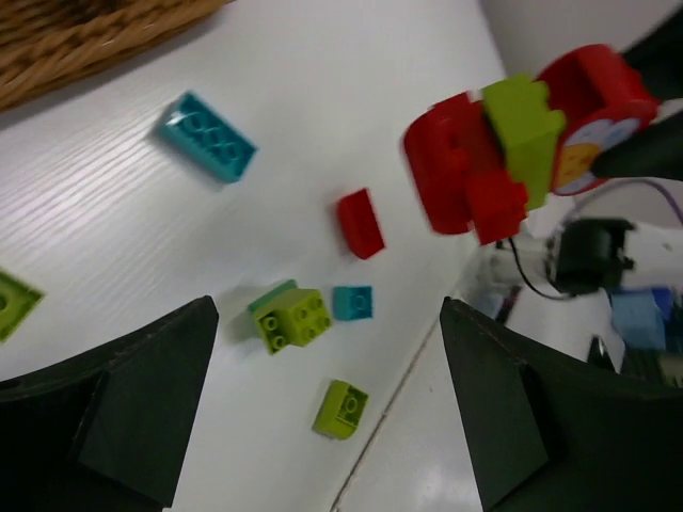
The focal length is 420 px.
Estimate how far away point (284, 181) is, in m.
0.361
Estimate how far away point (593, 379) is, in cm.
7.6
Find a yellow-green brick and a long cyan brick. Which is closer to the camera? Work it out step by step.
Yellow-green brick: pixel (339, 410), depth ≈ 37.7 cm
Long cyan brick: pixel (205, 134), depth ≈ 29.4 cm
Depths: 29.4 < 37.7
Closer to the camera: long cyan brick
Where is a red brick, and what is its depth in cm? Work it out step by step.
Position in the image: (362, 223)
Endpoints: (349, 195), (368, 257)
Size in the image = √((368 − 349)² + (257 − 195)²) = 65 px
True size ≈ 6.2 cm
Depth = focal length × true size / size in the image = 420 × 6.2 / 65 = 40.1 cm
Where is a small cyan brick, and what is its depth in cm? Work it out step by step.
Position in the image: (352, 304)
Endpoints: (332, 304), (371, 304)
Size in the image = 371 − 332 = 39 px
True size ≈ 3.8 cm
Depth = focal length × true size / size in the image = 420 × 3.8 / 39 = 40.9 cm
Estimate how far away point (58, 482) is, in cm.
6.9
